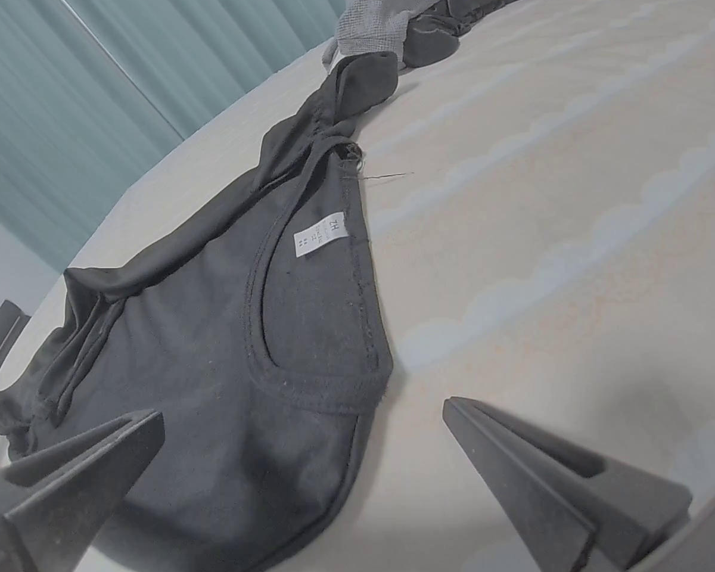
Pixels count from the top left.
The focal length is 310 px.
Does pixel (398, 432) appear closer to the camera than pixel (396, 165) in this picture?
[1] No
[2] Yes
[2]
distance camera pixel (92, 92)
[1] 230 cm
[2] 100 cm
[3] 152 cm
[4] 347 cm
[2]
How much distance separates the camera from pixel (35, 123)?
[1] 211 cm
[2] 97 cm
[2]
distance camera pixel (31, 246)
[1] 148 cm
[2] 76 cm
[3] 39 cm
[4] 288 cm
[1]
